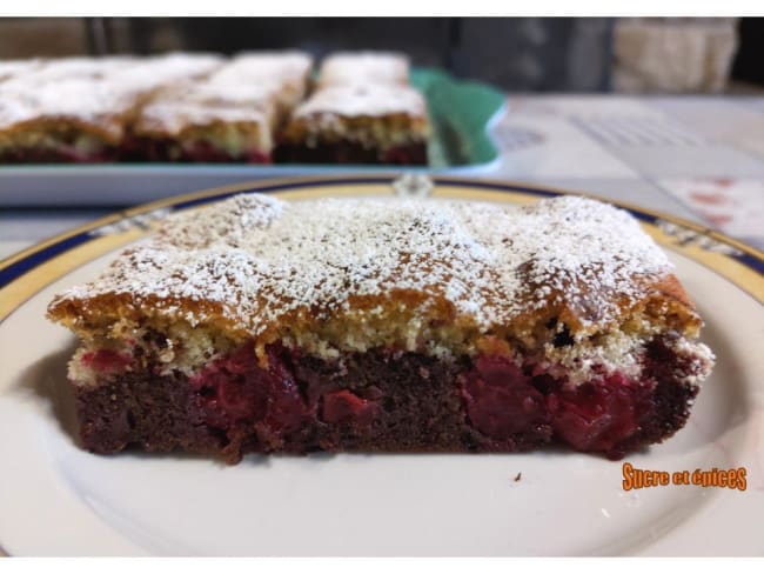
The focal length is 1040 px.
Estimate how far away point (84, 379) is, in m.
0.15
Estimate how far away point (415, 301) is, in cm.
14.9
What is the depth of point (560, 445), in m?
0.16
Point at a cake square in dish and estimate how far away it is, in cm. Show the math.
Position in the image: (387, 331)
Endpoints: (58, 321), (697, 326)
Span in pixels = sqrt((697 - 58)**2 + (326 - 321)**2) = 639 px
Physical span ~ 9.5 cm
Distance = focal length * physical span / span in pixels = 1040 * 9.5 / 639 = 15.5 cm
